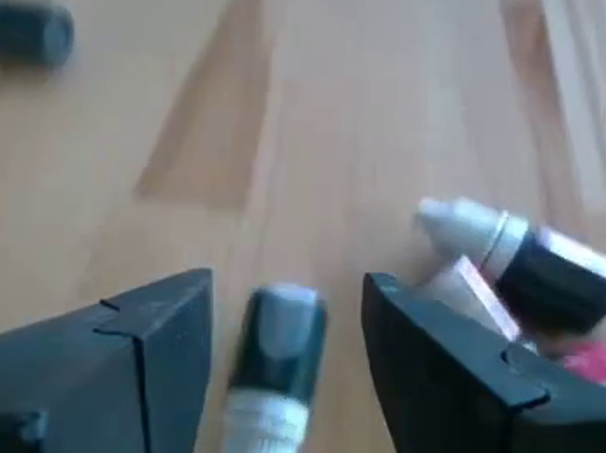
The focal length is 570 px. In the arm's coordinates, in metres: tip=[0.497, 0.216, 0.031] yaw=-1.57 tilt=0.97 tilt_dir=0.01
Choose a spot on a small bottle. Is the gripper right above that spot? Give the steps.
Small bottle: pixel (268, 412)
Going straight down, the gripper lands at: (291, 327)
Error right in the image ≈ -0.005 m
Error up in the image ≈ -0.017 m
Image right, in the arm's axes = (cos(yaw), sin(yaw)) = (cos(-1.57), sin(-1.57)) = (0.001, -1.000)
Image up, in the arm's axes = (-sin(yaw), cos(yaw)) = (1.000, 0.001)
Move = error right × image right + error up × image up = -0.005 × (0.001, -1.000) + (-0.017) × (1.000, 0.001) = (-0.017, 0.005) m
Target = tip + move = (0.497, 0.216) + (-0.017, 0.005) = (0.480, 0.221) m
Distance to move = √((-0.017)² + 0.005²) = 0.018 m
Lined up (within 0.02 m)? 0.018 < 0.02, so yes
